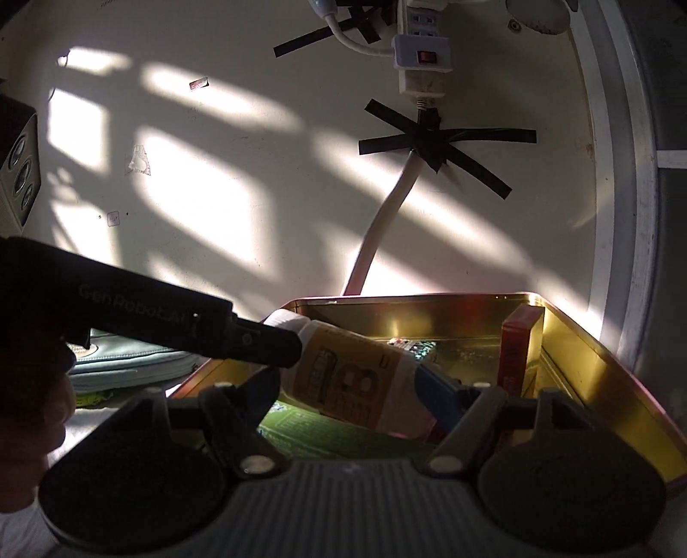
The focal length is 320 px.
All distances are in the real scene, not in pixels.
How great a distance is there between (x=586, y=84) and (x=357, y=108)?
1.126 ft

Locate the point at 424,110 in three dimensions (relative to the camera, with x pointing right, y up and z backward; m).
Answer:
(0.087, 0.223, -0.330)

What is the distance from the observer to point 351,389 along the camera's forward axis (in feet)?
0.441

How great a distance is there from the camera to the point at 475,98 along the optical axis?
1.075 ft

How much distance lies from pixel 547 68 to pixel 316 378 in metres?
0.483

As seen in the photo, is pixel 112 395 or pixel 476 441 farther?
pixel 112 395

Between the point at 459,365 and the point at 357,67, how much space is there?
38.3cm

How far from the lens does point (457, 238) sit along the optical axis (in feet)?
1.266

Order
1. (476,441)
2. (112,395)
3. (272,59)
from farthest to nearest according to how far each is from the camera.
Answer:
(272,59) → (112,395) → (476,441)

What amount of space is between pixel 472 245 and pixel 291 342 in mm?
318

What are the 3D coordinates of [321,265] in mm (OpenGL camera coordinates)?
(-39, 40, -413)

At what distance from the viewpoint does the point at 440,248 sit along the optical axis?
39.2cm

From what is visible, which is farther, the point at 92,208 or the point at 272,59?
the point at 92,208

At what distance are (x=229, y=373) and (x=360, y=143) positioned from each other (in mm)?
298

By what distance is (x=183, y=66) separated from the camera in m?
0.336

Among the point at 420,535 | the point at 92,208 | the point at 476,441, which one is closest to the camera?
the point at 420,535

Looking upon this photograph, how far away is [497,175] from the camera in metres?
0.356

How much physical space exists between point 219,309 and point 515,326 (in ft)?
0.640

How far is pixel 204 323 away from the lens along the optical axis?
0.092 meters

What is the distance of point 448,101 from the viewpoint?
1.094 feet

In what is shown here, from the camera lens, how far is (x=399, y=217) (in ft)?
1.264

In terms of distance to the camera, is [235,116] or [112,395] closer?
[112,395]

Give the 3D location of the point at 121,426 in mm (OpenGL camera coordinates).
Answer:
(-60, -34, -62)
